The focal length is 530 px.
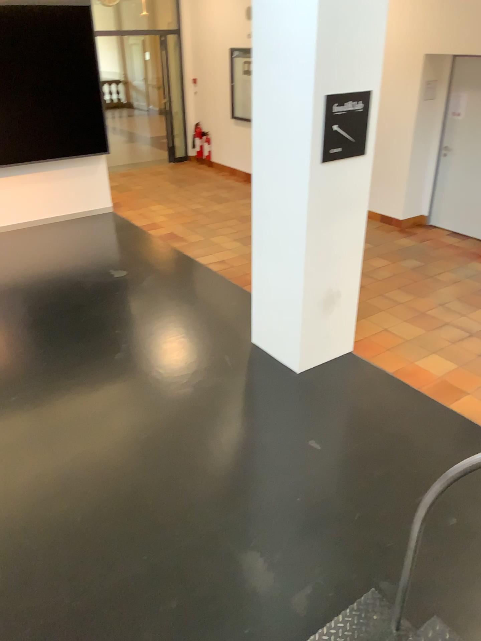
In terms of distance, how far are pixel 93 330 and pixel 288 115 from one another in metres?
2.49

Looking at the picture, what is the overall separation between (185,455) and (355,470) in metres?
1.04

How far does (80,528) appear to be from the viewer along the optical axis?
9.27 feet

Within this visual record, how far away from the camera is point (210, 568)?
260 centimetres

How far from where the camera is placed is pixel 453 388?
3.90 m

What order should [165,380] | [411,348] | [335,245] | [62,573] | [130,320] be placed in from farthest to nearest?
[130,320], [411,348], [165,380], [335,245], [62,573]

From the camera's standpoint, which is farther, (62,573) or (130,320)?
(130,320)

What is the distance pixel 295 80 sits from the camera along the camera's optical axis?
327cm

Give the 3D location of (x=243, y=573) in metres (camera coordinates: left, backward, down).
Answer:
(-0.02, -2.58, 1.26)

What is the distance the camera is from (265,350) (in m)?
4.37

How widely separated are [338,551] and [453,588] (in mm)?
548

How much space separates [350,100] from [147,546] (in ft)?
9.39

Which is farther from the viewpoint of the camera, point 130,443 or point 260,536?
point 130,443

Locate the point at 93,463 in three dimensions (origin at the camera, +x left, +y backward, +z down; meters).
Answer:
(0.89, -3.25, 0.91)

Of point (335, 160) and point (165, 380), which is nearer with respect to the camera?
point (335, 160)

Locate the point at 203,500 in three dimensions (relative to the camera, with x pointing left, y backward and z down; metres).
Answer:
(0.20, -2.98, 1.05)

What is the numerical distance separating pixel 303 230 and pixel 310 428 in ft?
4.34

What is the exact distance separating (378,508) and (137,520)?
51.5 inches

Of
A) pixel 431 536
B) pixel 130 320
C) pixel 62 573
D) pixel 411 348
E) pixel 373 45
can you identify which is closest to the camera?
pixel 62 573

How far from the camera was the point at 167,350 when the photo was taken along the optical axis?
442 centimetres

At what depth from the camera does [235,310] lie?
16.4 feet

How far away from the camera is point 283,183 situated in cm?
366

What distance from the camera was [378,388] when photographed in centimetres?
393
